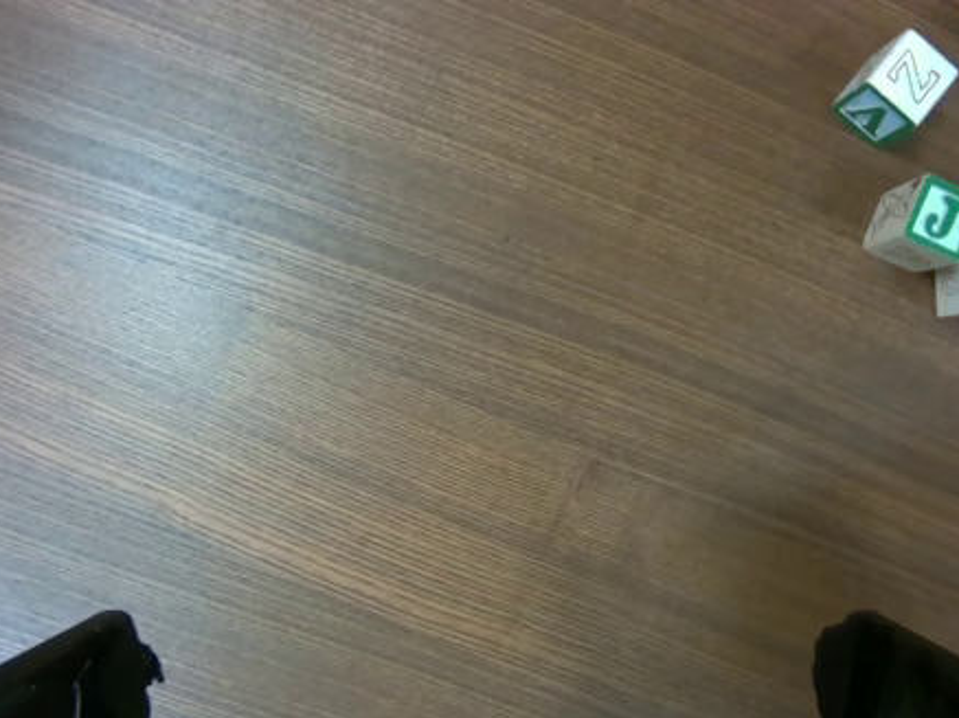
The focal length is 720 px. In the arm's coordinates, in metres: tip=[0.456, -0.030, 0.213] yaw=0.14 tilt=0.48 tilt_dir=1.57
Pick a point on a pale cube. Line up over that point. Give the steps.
Pale cube: pixel (903, 80)
Going straight down, the gripper lands at: (454, 480)
Error right in the image ≈ 0.190 m
Error up in the image ≈ 0.176 m
Image right, in the arm's axes = (cos(yaw), sin(yaw)) = (cos(0.14), sin(0.14)) = (0.990, 0.140)
Image up, in the arm's axes = (-sin(yaw), cos(yaw)) = (-0.140, 0.990)
Move = error right × image right + error up × image up = 0.190 × (0.990, 0.140) + 0.176 × (-0.140, 0.990) = (0.163, 0.201) m
Goal = tip + move = (0.456, -0.030) + (0.163, 0.201) = (0.619, 0.171) m
Length of the move = √(0.163² + 0.201²) = 0.259 m
Already lined up (within 0.02 m)? 0.259 ≥ 0.02, so no
